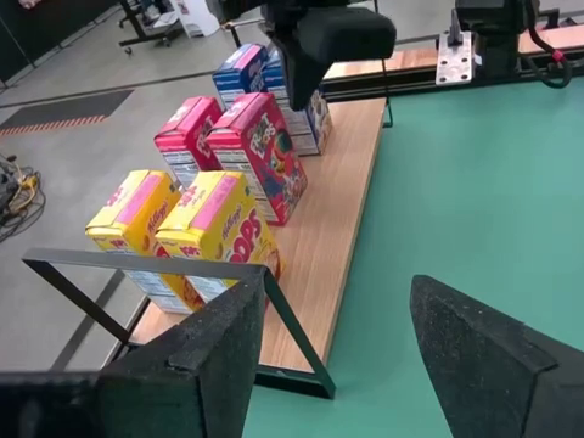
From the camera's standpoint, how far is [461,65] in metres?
0.60

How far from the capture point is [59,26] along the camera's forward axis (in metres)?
4.97

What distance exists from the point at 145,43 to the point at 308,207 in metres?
4.48

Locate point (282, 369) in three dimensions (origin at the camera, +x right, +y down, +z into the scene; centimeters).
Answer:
(-0.7, 12.1, 31.6)

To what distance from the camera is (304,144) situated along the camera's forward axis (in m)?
0.49

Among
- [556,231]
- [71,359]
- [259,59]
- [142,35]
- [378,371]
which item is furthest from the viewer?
[142,35]

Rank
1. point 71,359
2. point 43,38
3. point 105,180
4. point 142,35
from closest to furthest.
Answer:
point 71,359 < point 105,180 < point 142,35 < point 43,38

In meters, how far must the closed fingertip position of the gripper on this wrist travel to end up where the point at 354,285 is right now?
0.30

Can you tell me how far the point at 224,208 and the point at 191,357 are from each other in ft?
0.76

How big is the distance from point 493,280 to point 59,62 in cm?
555.0

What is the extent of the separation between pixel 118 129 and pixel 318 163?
282.8 centimetres

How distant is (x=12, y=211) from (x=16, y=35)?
10.539 ft

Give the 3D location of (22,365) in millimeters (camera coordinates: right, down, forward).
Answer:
(-1093, 596, 1609)

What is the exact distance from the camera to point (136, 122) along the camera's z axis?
2923mm

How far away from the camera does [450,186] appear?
0.46m

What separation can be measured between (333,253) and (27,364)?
5.721ft

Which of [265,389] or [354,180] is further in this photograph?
[354,180]

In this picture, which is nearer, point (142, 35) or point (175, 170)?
point (175, 170)

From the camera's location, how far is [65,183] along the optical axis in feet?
8.54

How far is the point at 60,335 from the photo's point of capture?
1.67 meters

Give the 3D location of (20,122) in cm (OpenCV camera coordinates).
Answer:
(-247.9, -88.2, 364.1)

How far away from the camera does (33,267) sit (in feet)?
0.97

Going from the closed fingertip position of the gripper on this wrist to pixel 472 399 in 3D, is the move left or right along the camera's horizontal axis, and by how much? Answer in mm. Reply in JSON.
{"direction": "right", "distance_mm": 21}

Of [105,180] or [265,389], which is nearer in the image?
[265,389]

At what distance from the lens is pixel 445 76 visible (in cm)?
59.0

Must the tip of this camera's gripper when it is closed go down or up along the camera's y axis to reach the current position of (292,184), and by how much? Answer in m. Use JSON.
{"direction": "up", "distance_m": 0.058}

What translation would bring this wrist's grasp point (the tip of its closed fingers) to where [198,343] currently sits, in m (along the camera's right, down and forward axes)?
(-0.029, 0.001, -0.042)
